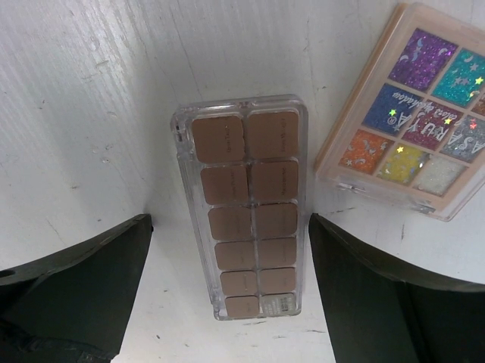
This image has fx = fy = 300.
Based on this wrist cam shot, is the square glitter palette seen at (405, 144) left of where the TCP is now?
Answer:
No.
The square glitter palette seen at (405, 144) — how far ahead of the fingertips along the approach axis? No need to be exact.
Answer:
1 cm.
